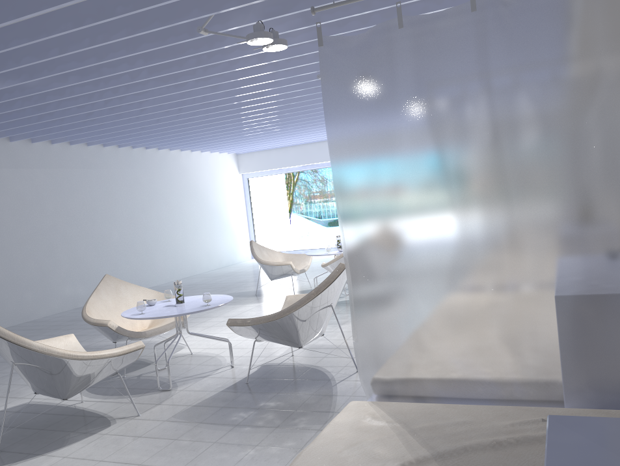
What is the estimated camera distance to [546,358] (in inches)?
82.8

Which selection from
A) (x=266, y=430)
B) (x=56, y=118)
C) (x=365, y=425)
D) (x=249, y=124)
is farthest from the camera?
(x=249, y=124)

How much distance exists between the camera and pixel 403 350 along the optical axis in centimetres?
233

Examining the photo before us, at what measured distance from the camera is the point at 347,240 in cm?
238

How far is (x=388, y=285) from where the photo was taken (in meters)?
2.35

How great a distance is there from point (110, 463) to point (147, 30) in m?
2.70

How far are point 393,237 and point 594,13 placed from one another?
41.6 inches

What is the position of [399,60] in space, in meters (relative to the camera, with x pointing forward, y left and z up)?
(2.24, -0.35, 0.67)

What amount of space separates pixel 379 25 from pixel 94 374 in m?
2.49

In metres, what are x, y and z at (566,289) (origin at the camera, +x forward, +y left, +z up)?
(2.06, -0.92, -0.20)

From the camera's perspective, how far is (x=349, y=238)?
2.38 meters

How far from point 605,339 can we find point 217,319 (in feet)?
16.3

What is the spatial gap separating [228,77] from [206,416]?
3.43 meters

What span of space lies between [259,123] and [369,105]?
23.0 feet

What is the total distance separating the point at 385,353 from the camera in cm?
236

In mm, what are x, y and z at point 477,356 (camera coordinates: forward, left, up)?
(2237, -653, -478)

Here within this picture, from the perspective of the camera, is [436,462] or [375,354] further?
[375,354]

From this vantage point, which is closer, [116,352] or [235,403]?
[116,352]

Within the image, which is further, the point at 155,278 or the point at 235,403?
the point at 155,278

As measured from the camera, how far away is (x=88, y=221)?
9.08 m

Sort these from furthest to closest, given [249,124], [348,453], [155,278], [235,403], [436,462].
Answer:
[155,278], [249,124], [235,403], [348,453], [436,462]

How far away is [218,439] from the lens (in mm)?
3072

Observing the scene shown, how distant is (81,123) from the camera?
7374mm
